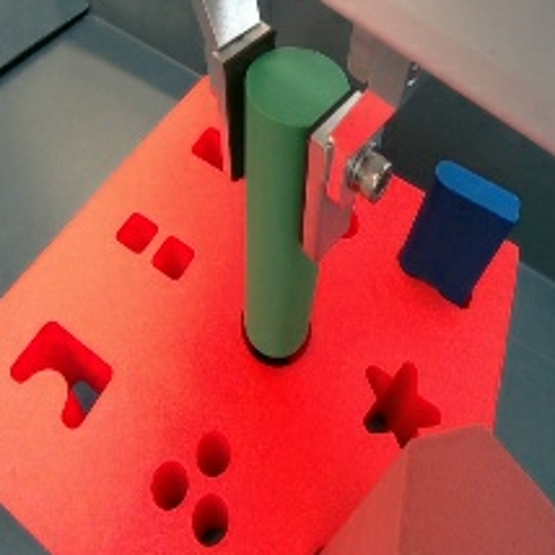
Quick one: depth of the spot at column 496, row 545? In cm, please. No need to be exact. Write numbers in words.
Seven centimetres.
Quick one: depth of the spot at column 369, row 519? In cm, please. No need to be exact. Write numbers in words.
Nine centimetres.
Quick one: depth of the spot at column 195, row 475? In cm, please. No need to be exact. Write numbers in words.
Seventeen centimetres.
Quick one: depth of the spot at column 19, row 527? In cm, please. No need to be exact. Write numbers in words.
Twenty centimetres.
Quick one: depth of the spot at column 400, row 486? In cm, please. No need to be exact. Write numbers in words.
Eight centimetres.
Quick one: depth of the spot at column 504, row 527? In cm, please. No need to be exact. Write numbers in words.
Seven centimetres.
What is the distance between the spot at column 19, row 527 and the spot at column 195, row 475, measured point to point? In cm, please. No need to be exact. Write numbers in words.
Ten centimetres.
